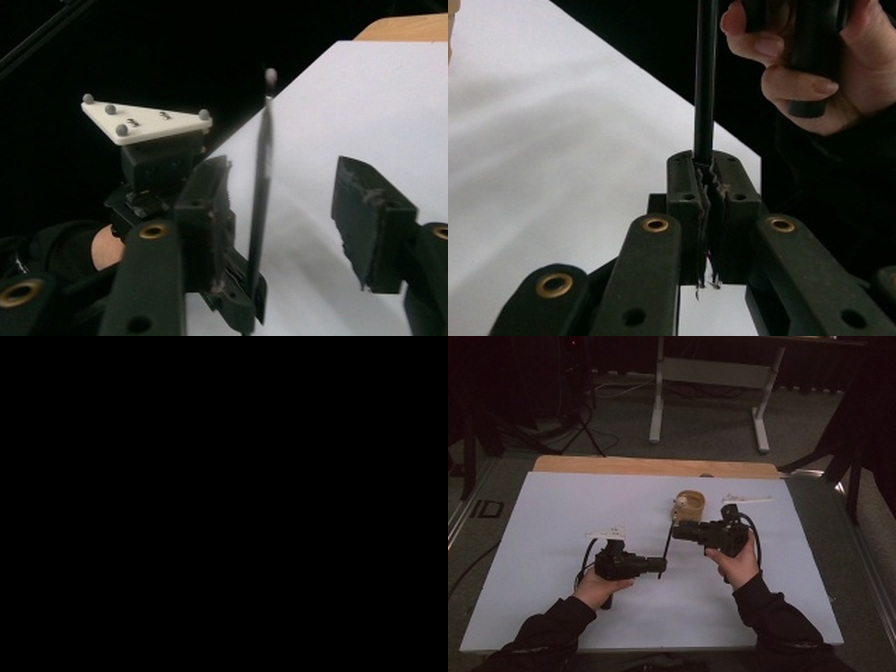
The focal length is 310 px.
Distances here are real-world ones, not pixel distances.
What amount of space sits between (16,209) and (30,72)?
1.236ft

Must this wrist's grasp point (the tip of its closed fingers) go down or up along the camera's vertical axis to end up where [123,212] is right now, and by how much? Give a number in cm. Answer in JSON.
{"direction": "down", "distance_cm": 2.3}

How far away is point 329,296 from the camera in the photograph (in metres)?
0.25

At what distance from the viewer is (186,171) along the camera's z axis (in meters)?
0.22

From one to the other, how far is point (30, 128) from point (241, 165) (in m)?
0.67

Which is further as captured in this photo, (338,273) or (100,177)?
(100,177)

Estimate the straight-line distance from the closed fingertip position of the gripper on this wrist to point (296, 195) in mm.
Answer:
256

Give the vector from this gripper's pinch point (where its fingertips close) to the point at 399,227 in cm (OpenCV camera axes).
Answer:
(2.2, 0.8, -4.3)

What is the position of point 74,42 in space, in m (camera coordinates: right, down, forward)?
(-0.387, -0.328, 0.828)

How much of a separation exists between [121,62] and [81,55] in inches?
3.88

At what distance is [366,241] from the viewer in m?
0.08

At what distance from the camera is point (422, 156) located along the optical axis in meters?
0.28

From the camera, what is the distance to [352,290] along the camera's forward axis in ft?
0.80

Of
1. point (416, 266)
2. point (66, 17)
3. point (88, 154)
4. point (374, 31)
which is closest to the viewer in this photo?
point (416, 266)

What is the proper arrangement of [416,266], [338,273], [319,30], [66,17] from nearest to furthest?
[416,266], [338,273], [66,17], [319,30]

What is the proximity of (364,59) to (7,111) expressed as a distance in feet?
2.78

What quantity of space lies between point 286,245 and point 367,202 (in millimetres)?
253

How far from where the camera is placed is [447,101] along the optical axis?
0.31 metres

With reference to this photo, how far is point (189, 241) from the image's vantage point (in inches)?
2.94

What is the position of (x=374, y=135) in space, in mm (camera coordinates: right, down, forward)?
(177, -39, 342)

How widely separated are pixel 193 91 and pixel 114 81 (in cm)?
24.2

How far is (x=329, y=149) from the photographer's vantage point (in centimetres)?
37.3

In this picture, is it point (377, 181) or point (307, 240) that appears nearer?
point (377, 181)

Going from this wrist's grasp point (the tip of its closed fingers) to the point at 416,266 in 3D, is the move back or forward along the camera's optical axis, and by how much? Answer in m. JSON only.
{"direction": "back", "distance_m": 0.047}

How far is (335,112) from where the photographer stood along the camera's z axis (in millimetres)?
417

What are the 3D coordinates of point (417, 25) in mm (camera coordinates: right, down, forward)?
(319, -235, 471)

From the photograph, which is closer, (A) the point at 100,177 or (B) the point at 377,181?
(B) the point at 377,181
